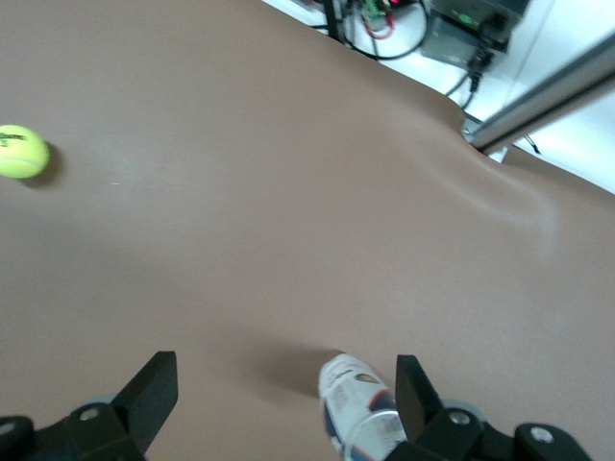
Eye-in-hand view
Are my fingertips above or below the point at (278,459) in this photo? Above
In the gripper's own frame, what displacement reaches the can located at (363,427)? Right 5.7 cm / down 12.3 cm / forward 15.3 cm
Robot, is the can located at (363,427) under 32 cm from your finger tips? Yes
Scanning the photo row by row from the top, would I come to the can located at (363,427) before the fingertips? No
